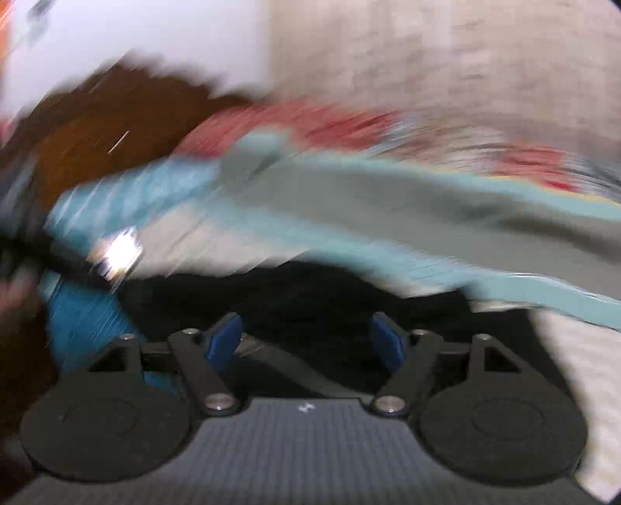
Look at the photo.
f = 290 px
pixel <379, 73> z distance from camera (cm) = 117.1
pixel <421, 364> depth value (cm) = 7.2
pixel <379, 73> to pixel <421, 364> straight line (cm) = 144.2
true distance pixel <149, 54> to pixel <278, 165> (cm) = 87.8
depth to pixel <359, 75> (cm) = 123.4
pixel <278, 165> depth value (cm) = 89.0
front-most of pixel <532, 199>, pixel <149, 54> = pixel <532, 199>
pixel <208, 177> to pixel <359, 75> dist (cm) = 90.7
